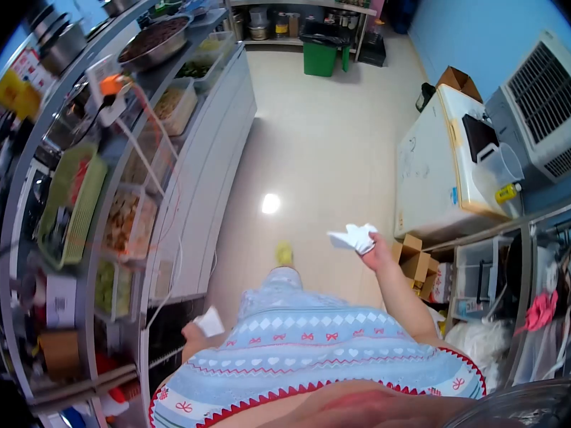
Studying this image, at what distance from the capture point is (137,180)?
2.361ft

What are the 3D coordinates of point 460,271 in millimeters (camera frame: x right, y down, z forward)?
(814, 270, 757)

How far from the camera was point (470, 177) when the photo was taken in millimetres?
693

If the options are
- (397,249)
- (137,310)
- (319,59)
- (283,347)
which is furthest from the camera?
(319,59)

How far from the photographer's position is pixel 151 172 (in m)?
0.672

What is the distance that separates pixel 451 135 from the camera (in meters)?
0.810

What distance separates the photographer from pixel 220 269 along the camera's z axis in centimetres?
136.2

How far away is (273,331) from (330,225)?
142.1 centimetres

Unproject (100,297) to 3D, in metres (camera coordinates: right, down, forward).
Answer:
(-0.711, 0.314, 0.565)

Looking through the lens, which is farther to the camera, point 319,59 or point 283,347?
point 319,59

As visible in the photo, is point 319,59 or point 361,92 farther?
point 361,92

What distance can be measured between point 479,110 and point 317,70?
5.091 feet

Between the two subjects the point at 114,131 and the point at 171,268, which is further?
the point at 171,268

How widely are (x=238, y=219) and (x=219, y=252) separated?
0.914ft

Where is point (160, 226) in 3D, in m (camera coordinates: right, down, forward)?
(-0.482, 0.048, 0.747)

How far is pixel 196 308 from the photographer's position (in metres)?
1.242

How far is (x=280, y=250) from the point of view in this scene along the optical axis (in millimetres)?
1406

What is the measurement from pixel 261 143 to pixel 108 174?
54.13 inches

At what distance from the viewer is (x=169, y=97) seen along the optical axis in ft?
2.454

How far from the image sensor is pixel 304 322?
0.290 m

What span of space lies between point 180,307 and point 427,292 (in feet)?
4.796

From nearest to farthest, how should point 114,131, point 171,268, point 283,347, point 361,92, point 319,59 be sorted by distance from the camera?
point 283,347 → point 114,131 → point 171,268 → point 319,59 → point 361,92

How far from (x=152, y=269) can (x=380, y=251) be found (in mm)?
792
